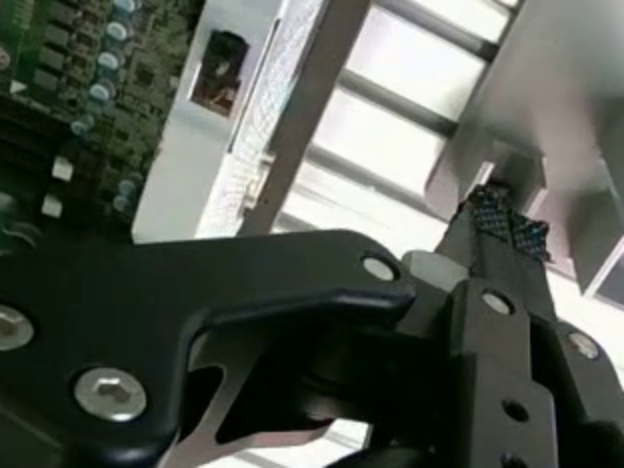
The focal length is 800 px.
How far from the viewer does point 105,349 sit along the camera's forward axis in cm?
8.1

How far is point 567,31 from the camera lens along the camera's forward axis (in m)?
0.333

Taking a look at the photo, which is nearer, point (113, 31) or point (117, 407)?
point (117, 407)

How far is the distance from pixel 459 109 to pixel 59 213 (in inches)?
7.33

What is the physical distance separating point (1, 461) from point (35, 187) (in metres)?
0.336

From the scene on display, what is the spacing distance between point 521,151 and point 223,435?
0.284 m

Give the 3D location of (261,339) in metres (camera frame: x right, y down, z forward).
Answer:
(-0.006, 0.013, 0.099)

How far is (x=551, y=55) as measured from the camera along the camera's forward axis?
1.113 feet

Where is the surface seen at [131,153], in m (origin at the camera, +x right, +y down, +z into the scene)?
(-0.080, -0.036, 0.377)

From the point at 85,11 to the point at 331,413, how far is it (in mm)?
283

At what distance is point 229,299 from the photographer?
9.6 cm

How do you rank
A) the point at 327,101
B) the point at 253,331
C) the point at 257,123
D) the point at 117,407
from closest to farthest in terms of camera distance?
the point at 117,407, the point at 253,331, the point at 257,123, the point at 327,101

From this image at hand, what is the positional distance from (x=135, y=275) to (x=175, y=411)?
0.070 feet

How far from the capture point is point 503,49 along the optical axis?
13.47 inches

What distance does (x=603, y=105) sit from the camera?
0.344 m

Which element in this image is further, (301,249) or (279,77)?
(279,77)

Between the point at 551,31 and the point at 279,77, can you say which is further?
the point at 551,31

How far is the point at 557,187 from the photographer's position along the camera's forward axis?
0.366 metres

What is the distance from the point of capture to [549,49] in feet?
1.109

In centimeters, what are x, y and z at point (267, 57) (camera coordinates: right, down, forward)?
(-1.0, -4.1, 19.4)

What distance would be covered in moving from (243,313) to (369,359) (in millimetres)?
22

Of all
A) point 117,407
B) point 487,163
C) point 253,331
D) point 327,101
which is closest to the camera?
point 117,407

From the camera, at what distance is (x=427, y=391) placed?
109 millimetres
